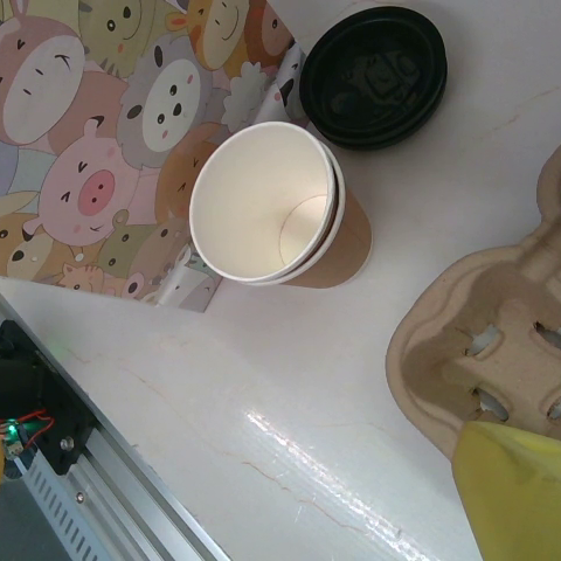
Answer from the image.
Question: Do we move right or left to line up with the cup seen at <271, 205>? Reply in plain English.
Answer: Looks like right.

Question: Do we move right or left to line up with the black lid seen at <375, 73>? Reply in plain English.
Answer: Looks like right.

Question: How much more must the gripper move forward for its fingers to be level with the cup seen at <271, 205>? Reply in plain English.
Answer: 9.2 in along the approach axis.

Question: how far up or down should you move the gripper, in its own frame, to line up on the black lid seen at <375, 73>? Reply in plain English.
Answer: Just 2.3 in up.

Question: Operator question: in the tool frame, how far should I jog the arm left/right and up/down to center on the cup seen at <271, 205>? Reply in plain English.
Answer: Move the gripper 1.2 in right and 0.9 in down.

